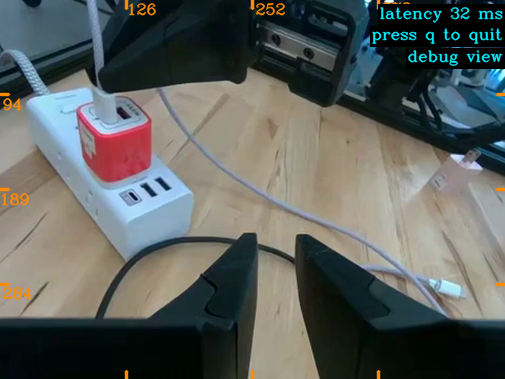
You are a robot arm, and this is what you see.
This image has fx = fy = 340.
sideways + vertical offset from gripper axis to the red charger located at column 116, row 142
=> 82 millimeters to the left; 18 millimeters up
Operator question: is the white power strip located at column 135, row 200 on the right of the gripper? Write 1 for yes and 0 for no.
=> 0
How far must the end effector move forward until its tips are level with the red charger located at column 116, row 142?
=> around 86 millimeters
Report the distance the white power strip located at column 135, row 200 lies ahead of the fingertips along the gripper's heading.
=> around 88 millimeters
